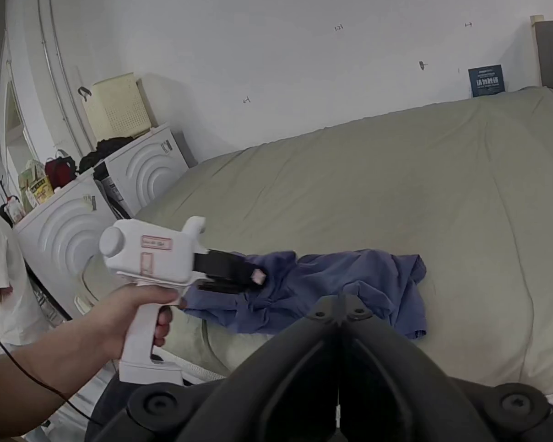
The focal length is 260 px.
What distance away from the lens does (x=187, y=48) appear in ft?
4.47

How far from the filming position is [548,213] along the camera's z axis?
0.25 meters

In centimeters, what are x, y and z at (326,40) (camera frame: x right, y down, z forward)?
(20.3, -87.0, 103.3)

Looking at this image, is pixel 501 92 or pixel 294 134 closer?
pixel 501 92

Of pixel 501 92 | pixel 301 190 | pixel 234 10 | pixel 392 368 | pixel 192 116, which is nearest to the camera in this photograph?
pixel 392 368

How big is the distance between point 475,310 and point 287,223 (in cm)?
42.3

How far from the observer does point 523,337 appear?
6.95 inches

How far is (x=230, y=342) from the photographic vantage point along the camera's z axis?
384mm

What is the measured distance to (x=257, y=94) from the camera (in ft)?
4.48

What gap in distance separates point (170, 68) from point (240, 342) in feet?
5.82

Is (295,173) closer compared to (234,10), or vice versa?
(295,173)

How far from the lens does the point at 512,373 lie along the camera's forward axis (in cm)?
16.1

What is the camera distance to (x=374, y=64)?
101.0 cm

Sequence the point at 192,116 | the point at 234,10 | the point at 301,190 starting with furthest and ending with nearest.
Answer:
the point at 192,116 → the point at 234,10 → the point at 301,190

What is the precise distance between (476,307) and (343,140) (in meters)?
0.80

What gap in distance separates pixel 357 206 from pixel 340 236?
0.09 metres

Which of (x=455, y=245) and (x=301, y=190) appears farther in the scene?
(x=301, y=190)

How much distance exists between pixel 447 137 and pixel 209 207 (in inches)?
31.37

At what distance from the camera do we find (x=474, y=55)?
2.491 feet

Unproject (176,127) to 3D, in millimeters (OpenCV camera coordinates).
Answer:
(-776, -661, 1792)

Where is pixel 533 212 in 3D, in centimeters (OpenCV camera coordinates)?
(40.4, 0.2, 27.4)

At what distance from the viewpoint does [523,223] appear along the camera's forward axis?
0.906 ft

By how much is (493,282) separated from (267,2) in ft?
4.82
